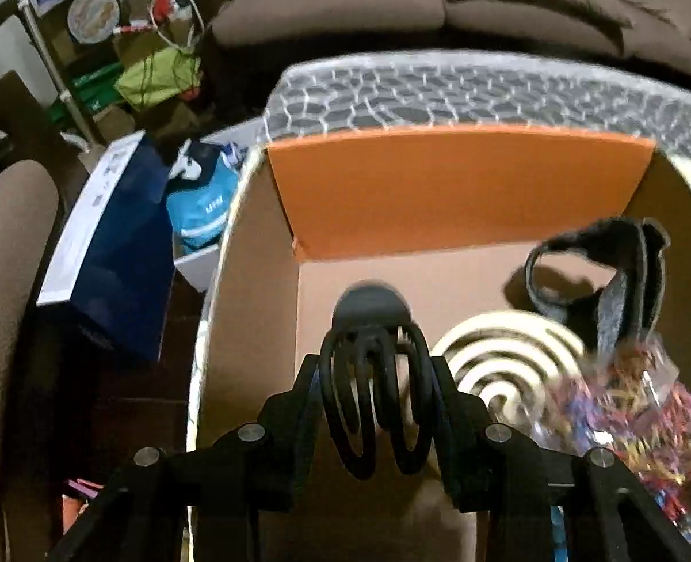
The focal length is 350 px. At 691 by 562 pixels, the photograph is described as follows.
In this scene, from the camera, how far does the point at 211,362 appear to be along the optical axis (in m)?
0.110

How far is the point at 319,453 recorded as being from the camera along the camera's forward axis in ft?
0.566

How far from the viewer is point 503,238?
21.5 cm

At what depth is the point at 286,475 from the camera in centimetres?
7.0

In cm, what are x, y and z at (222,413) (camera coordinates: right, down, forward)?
(-4.3, 4.5, 11.1)

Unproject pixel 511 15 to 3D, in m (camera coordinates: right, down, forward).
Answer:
(0.400, -0.664, 0.630)

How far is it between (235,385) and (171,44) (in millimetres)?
1105

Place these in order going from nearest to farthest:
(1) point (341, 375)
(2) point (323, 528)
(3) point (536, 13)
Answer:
1. (1) point (341, 375)
2. (2) point (323, 528)
3. (3) point (536, 13)

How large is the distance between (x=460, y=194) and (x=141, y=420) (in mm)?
679

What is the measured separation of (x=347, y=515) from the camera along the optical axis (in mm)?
154

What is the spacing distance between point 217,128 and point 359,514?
115.5 centimetres

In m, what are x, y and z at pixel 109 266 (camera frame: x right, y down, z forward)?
(-0.407, -0.022, 0.514)

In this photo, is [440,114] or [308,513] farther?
[440,114]

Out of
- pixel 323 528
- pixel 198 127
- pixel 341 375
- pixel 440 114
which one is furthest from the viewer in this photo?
pixel 198 127

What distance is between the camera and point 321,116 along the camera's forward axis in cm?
33.2

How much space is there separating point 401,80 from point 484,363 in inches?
13.48

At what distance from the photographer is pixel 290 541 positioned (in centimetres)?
14.8

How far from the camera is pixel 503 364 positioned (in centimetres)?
14.6

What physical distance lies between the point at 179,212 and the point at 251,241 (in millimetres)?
603

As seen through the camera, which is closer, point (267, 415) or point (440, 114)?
point (267, 415)

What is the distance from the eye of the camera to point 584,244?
151mm

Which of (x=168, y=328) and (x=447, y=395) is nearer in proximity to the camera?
(x=447, y=395)

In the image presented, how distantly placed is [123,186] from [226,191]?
0.697 feet
